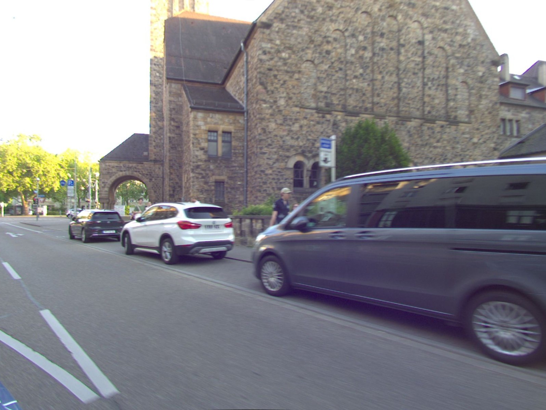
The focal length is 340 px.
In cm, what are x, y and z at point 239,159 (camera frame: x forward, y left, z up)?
(1947, 193, 256)

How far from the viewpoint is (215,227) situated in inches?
342

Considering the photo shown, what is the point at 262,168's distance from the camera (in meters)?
17.4

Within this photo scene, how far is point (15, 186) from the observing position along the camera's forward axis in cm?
7563

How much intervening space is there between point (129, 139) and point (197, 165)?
1058 inches

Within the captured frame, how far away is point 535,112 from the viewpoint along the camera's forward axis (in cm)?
2732

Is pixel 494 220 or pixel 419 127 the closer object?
pixel 494 220

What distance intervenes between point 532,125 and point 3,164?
93964 mm

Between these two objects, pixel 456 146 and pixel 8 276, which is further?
pixel 456 146

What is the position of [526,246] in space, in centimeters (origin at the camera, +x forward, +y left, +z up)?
(318, -225, -36)

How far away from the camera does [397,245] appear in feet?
13.1

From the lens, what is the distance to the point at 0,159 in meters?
76.1

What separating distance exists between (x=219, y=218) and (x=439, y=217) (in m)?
6.00

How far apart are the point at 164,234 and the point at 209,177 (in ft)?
34.0

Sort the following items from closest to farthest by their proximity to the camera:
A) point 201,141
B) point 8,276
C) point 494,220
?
1. point 494,220
2. point 8,276
3. point 201,141

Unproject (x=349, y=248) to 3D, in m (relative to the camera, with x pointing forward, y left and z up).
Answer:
(4.48, -0.98, -0.54)

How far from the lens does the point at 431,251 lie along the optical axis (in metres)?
3.76

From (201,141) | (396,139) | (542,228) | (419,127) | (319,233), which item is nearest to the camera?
(542,228)

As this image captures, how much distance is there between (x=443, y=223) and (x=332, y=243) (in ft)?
4.71

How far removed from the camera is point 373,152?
16190 millimetres

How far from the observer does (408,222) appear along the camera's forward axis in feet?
13.2

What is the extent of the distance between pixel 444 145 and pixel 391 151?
654cm

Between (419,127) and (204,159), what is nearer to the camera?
(204,159)
